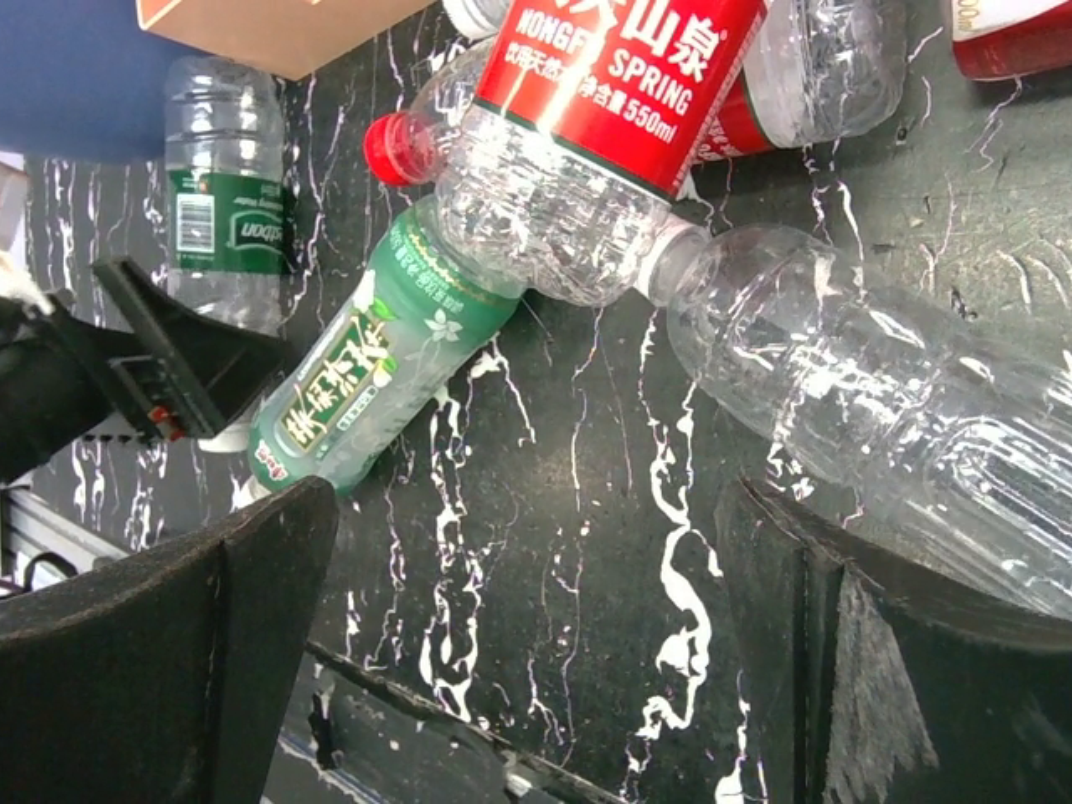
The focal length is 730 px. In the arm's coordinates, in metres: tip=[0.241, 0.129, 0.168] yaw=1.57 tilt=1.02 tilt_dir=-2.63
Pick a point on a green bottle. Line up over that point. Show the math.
Green bottle: pixel (427, 309)
Where the gripper would land: (791, 440)
Offset right in the image ~ -0.131 m
Offset up in the image ~ 0.052 m
Image right, in the arm's axes = (cos(yaw), sin(yaw)) = (cos(1.57), sin(1.57)) = (0.001, 1.000)
Image up, in the arm's axes = (-sin(yaw), cos(yaw)) = (-1.000, 0.001)
Move = offset right * image right + offset up * image up = -0.131 * (0.001, 1.000) + 0.052 * (-1.000, 0.001) = (-0.052, -0.131) m
New position = tip + move = (0.241, 0.129) + (-0.052, -0.131) = (0.189, -0.002) m
Length of the move = sqrt((-0.052)**2 + (-0.131)**2) = 0.141 m
Lined up before the move (within 0.02 m)? 0.141 >= 0.02, so no
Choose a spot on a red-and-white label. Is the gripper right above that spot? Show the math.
Red-and-white label: pixel (608, 71)
Where the gripper would land: (791, 440)
Offset right in the image ~ -0.001 m
Offset up in the image ~ 0.096 m
Image right, in the arm's axes = (cos(yaw), sin(yaw)) = (cos(1.57), sin(1.57)) = (0.001, 1.000)
Image up, in the arm's axes = (-sin(yaw), cos(yaw)) = (-1.000, 0.001)
Move = offset right * image right + offset up * image up = -0.001 * (0.001, 1.000) + 0.096 * (-1.000, 0.001) = (-0.096, -0.001) m
New position = tip + move = (0.241, 0.129) + (-0.096, -0.001) = (0.145, 0.128) m
Length of the move = sqrt((-0.096)**2 + (-0.001)**2) = 0.096 m
Lined up (within 0.02 m)? 0.096 >= 0.02, so no
